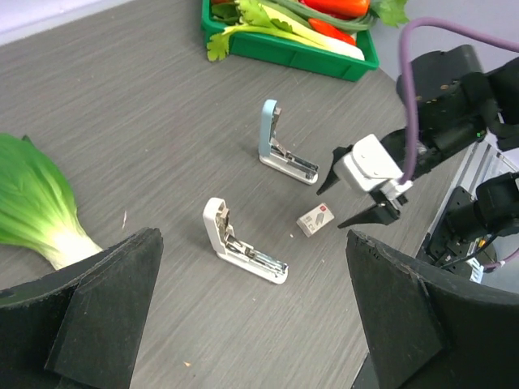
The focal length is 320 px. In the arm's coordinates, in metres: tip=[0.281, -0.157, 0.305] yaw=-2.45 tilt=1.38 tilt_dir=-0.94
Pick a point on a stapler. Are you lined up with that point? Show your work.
Stapler: at (233, 250)
Where the gripper would land if it went straight down: (187, 316)
Offset right in the picture ≈ 0.049 m
Offset up in the picture ≈ 0.081 m
Picture right, in the arm's axes = (cos(yaw), sin(yaw)) = (cos(-2.45), sin(-2.45)) = (-0.770, -0.638)
Picture up, in the arm's axes = (-sin(yaw), cos(yaw)) = (0.638, -0.770)
Move = offset right · picture right + offset up · picture up = 0.049 · (-0.770, -0.638) + 0.081 · (0.638, -0.770) = (0.014, -0.094) m
New position = tip + move = (0.281, -0.157) + (0.014, -0.094) = (0.295, -0.251) m
Distance to move = √(0.014² + (-0.094)²) = 0.095 m
Lined up (within 0.02 m)? 0.095 ≥ 0.02, so no
